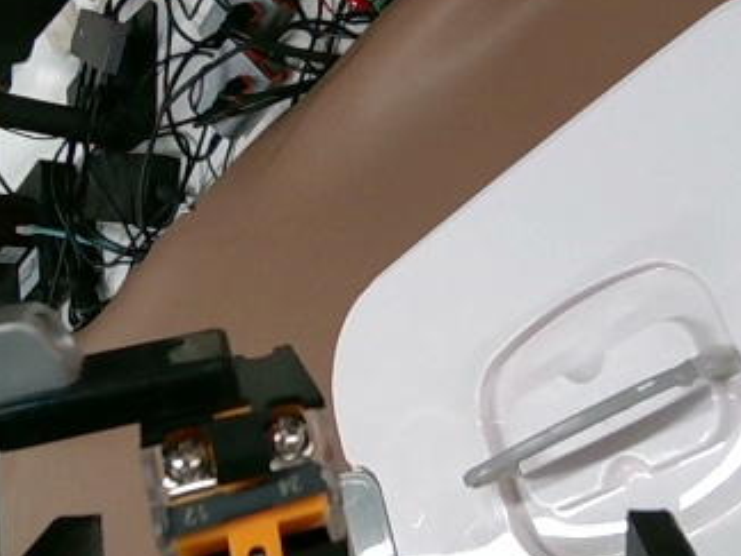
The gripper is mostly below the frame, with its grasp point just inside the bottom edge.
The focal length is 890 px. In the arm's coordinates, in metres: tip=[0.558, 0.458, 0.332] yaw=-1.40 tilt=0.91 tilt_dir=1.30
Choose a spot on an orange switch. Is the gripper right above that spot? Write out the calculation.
Orange switch: pixel (241, 534)
Spot straight below the gripper: (365, 529)
Gap right in the image ≈ 0.006 m (as if seen from straight overhead; perspective puts the point's pixel left of the landing spot)
Gap up in the image ≈ 0.002 m
Image right, in the arm's axes = (cos(yaw), sin(yaw)) = (cos(-1.40), sin(-1.40)) = (0.170, -0.985)
Image up, in the arm's axes = (-sin(yaw), cos(yaw)) = (0.985, 0.170)
Move = gap right × image right + gap up × image up = 0.006 × (0.170, -0.985) + 0.002 × (0.985, 0.170) = (0.003, -0.006) m
Target = tip + move = (0.558, 0.458) + (0.003, -0.006) = (0.561, 0.452) m
Length of the move = √(0.003² + (-0.006)²) = 0.007 m
Lined up (within 0.02 m)? 0.007 < 0.02, so yes
